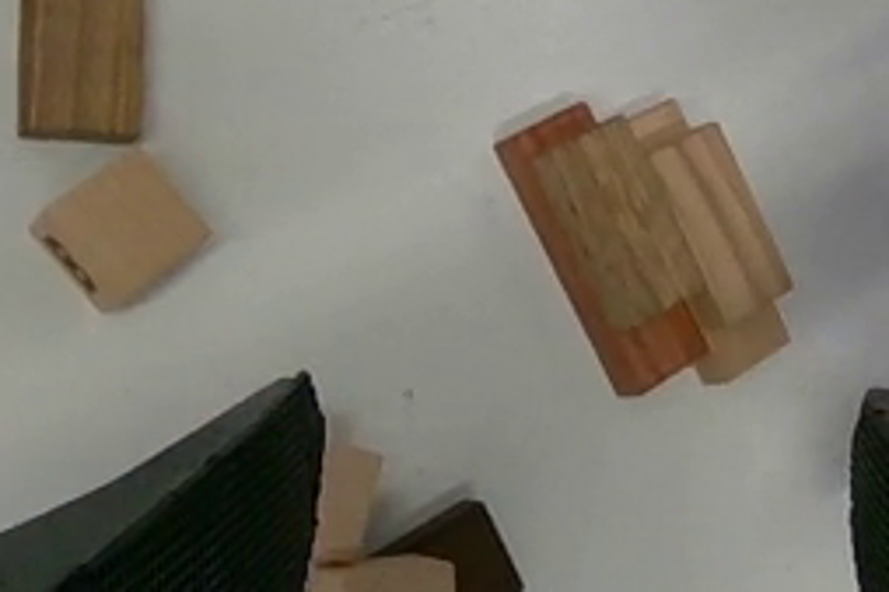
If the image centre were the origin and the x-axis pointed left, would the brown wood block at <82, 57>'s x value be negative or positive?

Positive.

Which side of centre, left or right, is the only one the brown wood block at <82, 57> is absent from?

Right.

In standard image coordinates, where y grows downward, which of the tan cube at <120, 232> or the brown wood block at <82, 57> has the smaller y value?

The brown wood block.

